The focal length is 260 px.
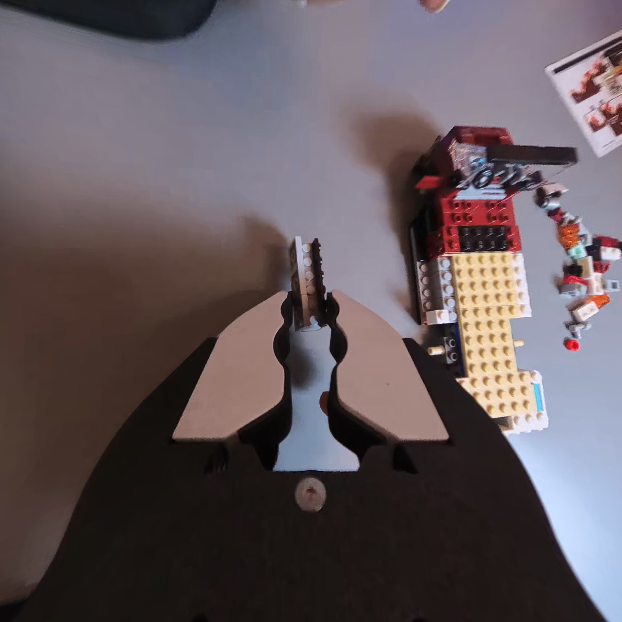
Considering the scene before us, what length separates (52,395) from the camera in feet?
0.443

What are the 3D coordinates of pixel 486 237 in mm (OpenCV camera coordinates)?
(105, -44, 155)

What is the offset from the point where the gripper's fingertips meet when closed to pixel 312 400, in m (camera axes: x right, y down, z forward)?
(0.001, 0.062, 0.011)

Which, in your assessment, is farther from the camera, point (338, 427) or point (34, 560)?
point (34, 560)

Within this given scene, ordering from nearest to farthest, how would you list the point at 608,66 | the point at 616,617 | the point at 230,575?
the point at 230,575, the point at 616,617, the point at 608,66

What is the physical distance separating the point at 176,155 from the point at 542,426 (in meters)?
0.273

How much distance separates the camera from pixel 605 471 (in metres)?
0.181

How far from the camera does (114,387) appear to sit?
0.140 meters

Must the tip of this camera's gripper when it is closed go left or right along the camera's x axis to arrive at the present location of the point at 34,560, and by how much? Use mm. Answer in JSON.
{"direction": "left", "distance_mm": 134}

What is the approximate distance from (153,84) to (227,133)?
0.052m

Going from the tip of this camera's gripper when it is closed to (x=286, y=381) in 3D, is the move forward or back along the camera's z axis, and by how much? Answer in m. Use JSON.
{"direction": "back", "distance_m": 0.066}

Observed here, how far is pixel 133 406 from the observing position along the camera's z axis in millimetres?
140

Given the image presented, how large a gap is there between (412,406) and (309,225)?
128 millimetres

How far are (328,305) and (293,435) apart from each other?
82 millimetres

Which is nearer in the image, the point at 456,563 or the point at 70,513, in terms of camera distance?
the point at 456,563

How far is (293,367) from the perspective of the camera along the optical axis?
0.156 m

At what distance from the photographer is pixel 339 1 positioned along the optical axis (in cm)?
18.6

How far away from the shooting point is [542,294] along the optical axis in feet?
0.613

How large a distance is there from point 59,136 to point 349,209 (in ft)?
0.566

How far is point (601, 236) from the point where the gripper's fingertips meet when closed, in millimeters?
231

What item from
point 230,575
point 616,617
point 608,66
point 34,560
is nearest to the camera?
point 230,575

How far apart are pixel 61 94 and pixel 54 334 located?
0.138 metres

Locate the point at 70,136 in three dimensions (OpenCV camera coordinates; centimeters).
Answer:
(-13.8, -10.0, 14.9)

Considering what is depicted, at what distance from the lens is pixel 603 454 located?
7.16 inches

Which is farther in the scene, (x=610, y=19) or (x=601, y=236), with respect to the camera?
(x=610, y=19)

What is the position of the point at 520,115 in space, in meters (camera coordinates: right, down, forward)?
(0.160, -0.150, 0.200)

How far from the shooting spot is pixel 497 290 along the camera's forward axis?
0.160 m
